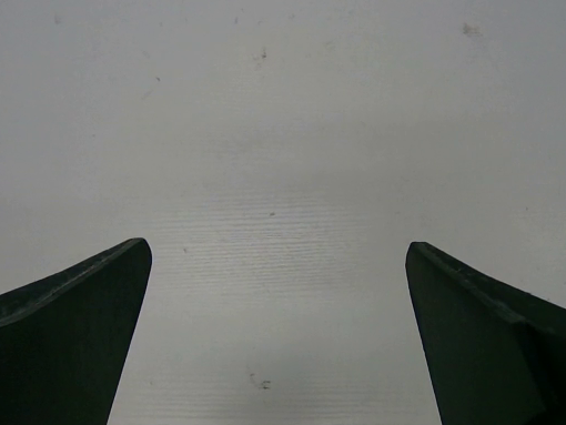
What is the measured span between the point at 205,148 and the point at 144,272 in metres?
0.228

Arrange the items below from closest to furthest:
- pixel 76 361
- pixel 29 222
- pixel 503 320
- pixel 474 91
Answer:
pixel 503 320
pixel 76 361
pixel 29 222
pixel 474 91

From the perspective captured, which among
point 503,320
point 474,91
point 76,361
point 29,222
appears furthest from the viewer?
point 474,91

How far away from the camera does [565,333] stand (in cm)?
6.9

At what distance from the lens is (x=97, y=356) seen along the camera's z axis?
11.3 centimetres

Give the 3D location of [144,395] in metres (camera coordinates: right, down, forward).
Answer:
(-0.101, 0.134, 0.322)

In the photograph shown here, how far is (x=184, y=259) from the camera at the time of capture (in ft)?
1.127

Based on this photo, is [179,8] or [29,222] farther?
[179,8]

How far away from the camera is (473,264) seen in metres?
0.344

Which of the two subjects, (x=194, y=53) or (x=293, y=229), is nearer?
(x=293, y=229)

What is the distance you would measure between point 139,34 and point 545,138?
0.371 m

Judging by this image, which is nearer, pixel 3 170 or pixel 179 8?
pixel 3 170

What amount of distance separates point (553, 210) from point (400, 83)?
167 mm

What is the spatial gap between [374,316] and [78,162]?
27.0cm

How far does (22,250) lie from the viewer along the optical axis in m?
0.344

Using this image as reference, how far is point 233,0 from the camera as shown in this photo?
0.395 metres

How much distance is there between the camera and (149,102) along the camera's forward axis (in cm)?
37.2

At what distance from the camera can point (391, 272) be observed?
342 millimetres

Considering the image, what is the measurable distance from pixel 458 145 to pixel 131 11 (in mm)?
316

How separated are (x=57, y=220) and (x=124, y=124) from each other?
3.73 inches

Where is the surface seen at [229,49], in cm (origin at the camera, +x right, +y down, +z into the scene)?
(-4.8, -14.6, 38.4)

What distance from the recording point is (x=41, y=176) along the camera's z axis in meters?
0.357

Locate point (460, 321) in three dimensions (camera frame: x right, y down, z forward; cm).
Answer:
(4.2, 2.6, 10.2)
